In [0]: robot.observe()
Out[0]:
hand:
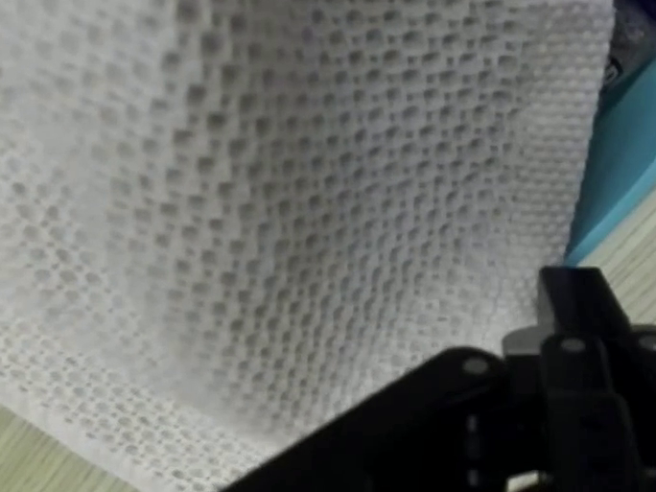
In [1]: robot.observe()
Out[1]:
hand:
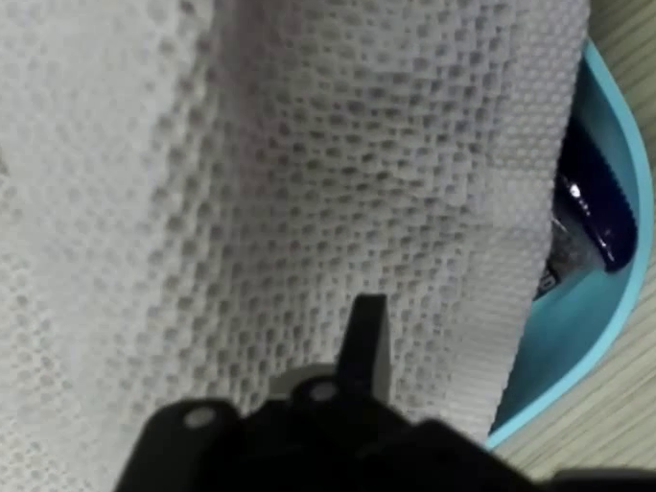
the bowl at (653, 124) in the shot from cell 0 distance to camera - 16.4 centimetres
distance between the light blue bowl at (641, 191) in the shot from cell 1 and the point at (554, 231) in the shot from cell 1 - 2.5 centimetres
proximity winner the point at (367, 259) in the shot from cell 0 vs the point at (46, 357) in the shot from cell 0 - the point at (367, 259) in the shot from cell 0
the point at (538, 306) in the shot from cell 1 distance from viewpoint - 21.0 centimetres
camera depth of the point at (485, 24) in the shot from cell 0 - 14.3 centimetres
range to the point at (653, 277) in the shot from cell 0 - 20.4 centimetres
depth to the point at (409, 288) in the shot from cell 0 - 17.0 centimetres
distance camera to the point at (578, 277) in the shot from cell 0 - 14.7 centimetres
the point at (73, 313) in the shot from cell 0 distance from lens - 19.0 centimetres
